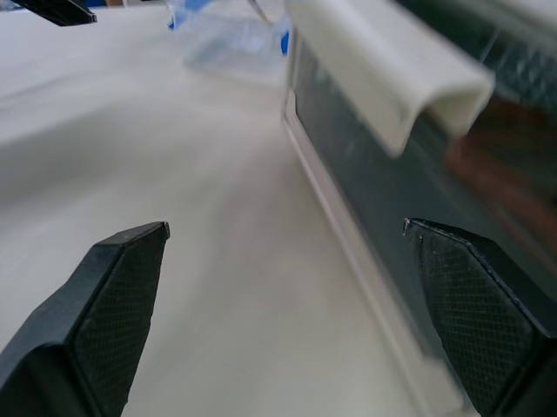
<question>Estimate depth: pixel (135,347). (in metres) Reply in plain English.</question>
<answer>From the lens, pixel (135,347) is about 0.075m away.</answer>
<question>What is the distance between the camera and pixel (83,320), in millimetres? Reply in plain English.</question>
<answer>Pixel (83,320) appears at a camera distance of 58mm.</answer>
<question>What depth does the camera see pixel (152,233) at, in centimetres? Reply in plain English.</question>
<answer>Along the camera's viewing axis, pixel (152,233) is 8.9cm out.</answer>
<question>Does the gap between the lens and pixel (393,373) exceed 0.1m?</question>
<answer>Yes.</answer>
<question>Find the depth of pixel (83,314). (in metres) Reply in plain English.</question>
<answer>The distance between the lens and pixel (83,314) is 0.058m.</answer>
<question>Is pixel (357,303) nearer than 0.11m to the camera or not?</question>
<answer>No.</answer>
